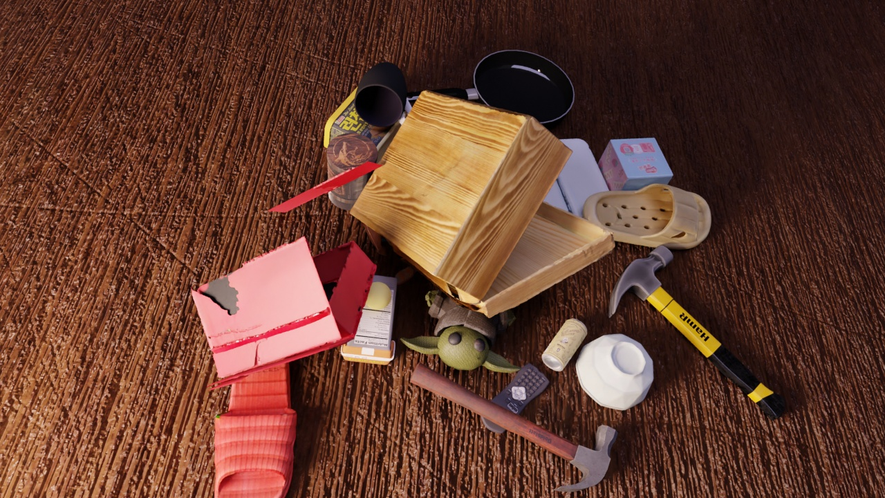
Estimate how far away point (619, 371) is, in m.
0.927
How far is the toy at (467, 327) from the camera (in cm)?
95.0
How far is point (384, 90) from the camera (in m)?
1.046
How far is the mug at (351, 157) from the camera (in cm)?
105.5
